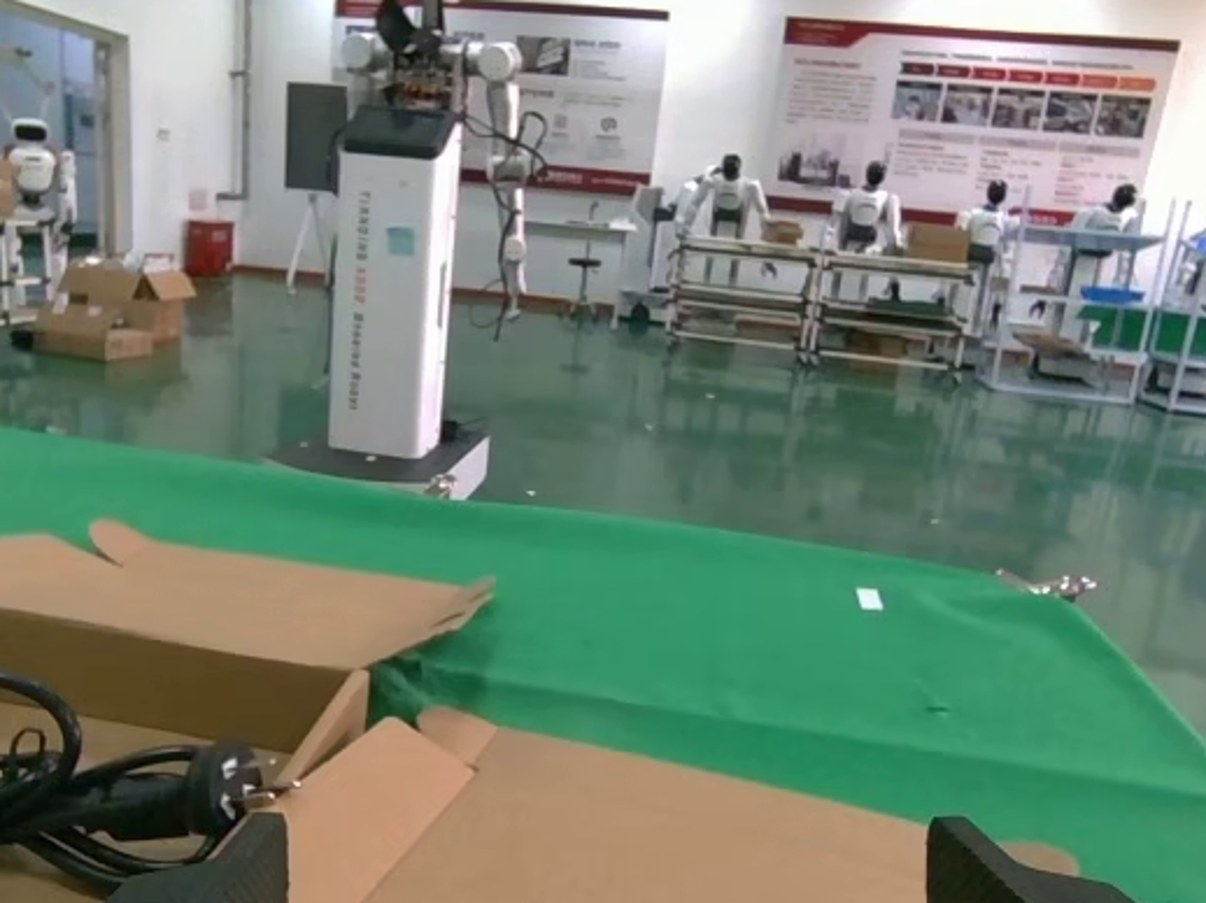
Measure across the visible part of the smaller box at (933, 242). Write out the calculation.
True size ≈ 35.9 cm
Edges: (908, 239), (968, 247)
Apparent size = √((968 - 908)² + (247 - 239)²) = 61 px
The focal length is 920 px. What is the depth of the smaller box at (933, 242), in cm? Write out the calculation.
Distance = focal length · true size / apparent size = 920 · 35.9 / 61 = 541.4 cm
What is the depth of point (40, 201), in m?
4.760
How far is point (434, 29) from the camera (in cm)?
251.6
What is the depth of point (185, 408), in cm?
389.6
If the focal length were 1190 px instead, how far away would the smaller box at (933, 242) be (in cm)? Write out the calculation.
Distance = focal length · true size / apparent size = 1190 · 35.9 / 61 = 700.3 cm
